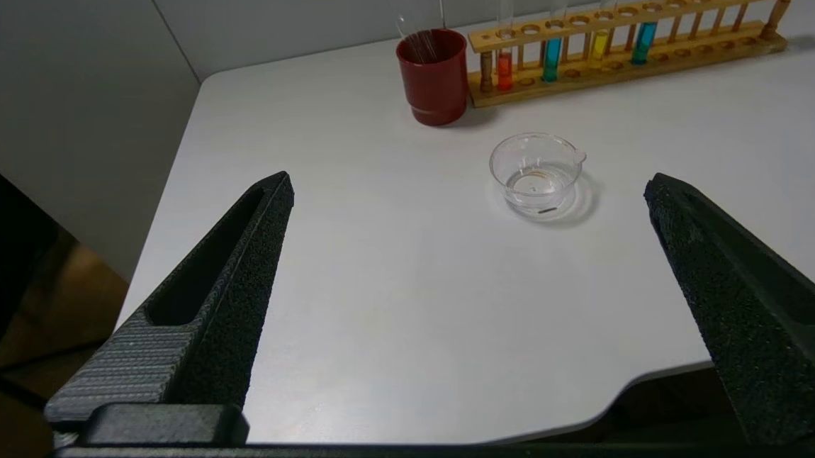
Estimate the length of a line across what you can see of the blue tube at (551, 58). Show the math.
True size ≈ 5.1 cm
Opposite edges: (549, 81), (553, 39)
Apparent size = √((553 - 549)² + (81 - 39)²) = 42 px
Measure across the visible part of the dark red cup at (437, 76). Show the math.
True size ≈ 7.1 cm
Opposite edges: (404, 85), (465, 70)
Apparent size = √((465 - 404)² + (85 - 70)²) = 63 px
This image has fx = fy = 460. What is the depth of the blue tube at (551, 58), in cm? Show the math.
Depth = focal length × true size / apparent size = 460 × 5.1 / 42 = 55.9 cm
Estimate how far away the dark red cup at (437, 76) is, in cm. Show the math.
Depth = focal length × true size / apparent size = 460 × 7.1 / 63 = 51.8 cm
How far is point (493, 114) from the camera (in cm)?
55.3
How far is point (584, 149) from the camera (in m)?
0.496
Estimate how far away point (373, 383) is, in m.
0.354
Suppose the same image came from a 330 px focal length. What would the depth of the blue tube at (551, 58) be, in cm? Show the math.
Depth = focal length × true size / apparent size = 330 × 5.1 / 42 = 40.1 cm
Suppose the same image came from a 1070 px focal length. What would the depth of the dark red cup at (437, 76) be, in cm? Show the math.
Depth = focal length × true size / apparent size = 1070 × 7.1 / 63 = 120.6 cm
